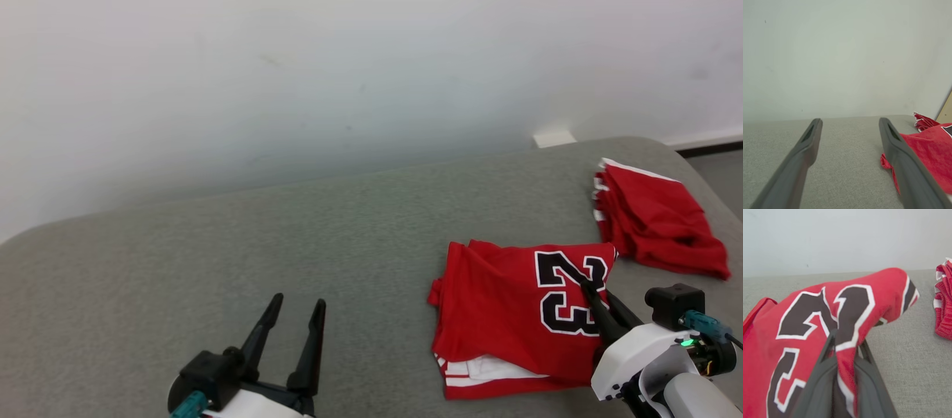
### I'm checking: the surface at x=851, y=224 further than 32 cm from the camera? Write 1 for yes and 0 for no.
1

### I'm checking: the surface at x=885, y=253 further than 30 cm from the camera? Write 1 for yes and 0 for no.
1

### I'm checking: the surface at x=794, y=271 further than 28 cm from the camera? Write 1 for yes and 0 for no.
1

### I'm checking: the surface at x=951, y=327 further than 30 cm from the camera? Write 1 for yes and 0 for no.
0

